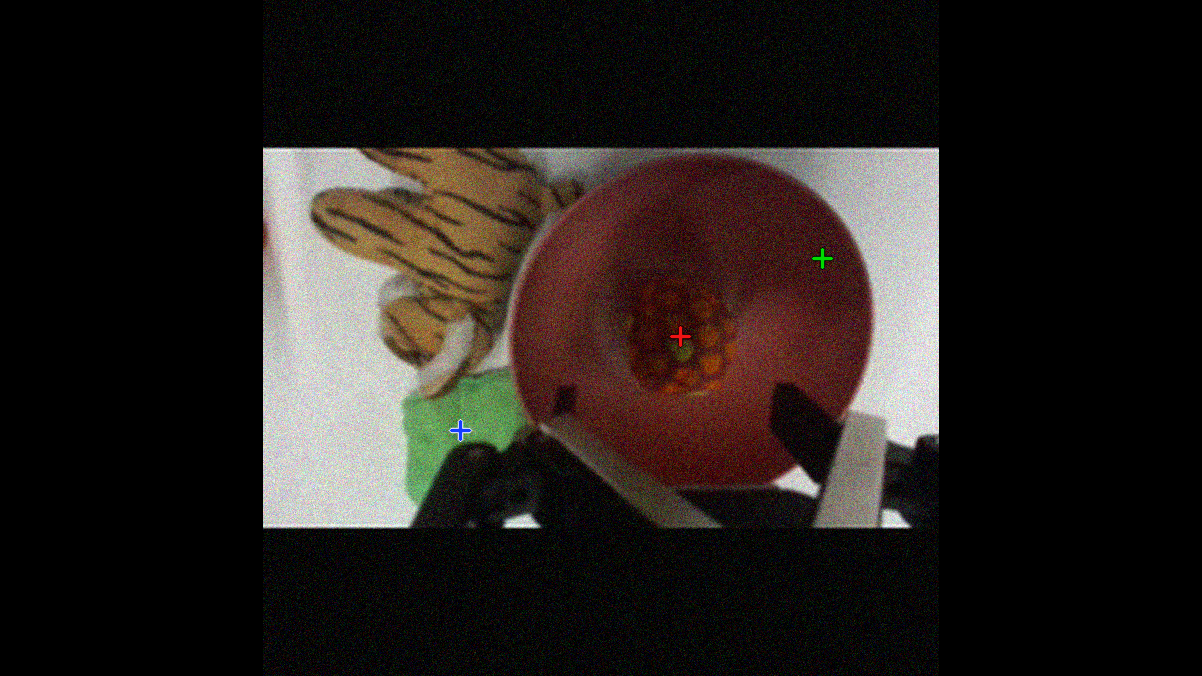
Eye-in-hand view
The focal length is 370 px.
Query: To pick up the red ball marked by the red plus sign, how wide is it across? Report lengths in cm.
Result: Approximately 6.4 centimetres.
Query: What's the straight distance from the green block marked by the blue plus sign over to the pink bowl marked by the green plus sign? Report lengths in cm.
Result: Approximately 21.8 centimetres.
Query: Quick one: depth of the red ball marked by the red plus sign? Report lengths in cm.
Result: Approximately 21.8 centimetres.
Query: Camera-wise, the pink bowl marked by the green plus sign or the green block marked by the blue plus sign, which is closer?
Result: The pink bowl.
